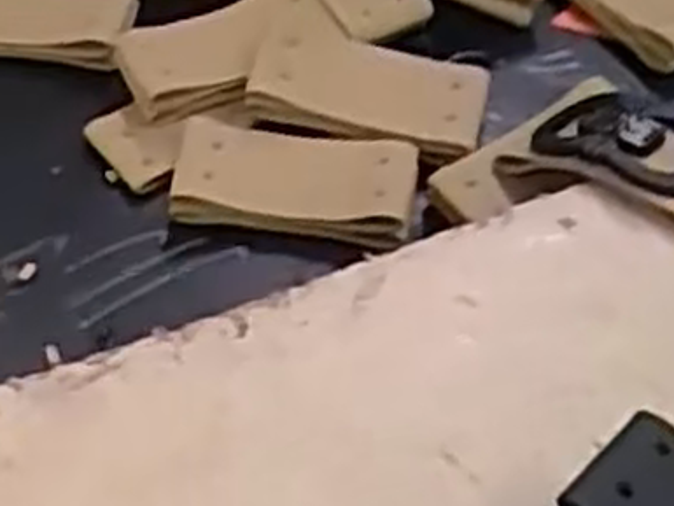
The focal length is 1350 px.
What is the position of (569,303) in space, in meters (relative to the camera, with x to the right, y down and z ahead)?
(0.054, 0.012, 0.319)

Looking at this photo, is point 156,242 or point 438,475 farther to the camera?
point 156,242

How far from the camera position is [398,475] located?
0.28 m

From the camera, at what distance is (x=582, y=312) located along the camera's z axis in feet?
1.04

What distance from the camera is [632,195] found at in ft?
1.10

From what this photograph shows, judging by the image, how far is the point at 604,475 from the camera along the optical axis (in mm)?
251

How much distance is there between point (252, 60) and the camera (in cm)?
37.5

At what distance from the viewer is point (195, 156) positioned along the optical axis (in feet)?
1.20

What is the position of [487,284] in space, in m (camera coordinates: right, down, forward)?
(0.035, 0.008, 0.322)

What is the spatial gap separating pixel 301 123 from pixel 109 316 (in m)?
0.07

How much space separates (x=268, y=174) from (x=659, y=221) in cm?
10.1

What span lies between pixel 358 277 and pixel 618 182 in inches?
2.76

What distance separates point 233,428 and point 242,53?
127mm

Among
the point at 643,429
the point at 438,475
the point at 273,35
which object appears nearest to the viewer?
the point at 643,429

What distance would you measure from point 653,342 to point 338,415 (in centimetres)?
7.4

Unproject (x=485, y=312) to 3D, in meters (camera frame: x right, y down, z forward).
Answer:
(0.034, 0.014, 0.318)

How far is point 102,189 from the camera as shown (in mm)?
369

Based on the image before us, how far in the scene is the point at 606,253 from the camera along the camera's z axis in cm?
32.8

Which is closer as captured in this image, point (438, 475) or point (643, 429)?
point (643, 429)

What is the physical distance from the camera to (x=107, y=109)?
38.5 centimetres

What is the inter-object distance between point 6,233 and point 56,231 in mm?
14

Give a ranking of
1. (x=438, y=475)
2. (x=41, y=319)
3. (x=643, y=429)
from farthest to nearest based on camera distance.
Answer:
(x=41, y=319) > (x=438, y=475) > (x=643, y=429)

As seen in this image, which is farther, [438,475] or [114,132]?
[114,132]
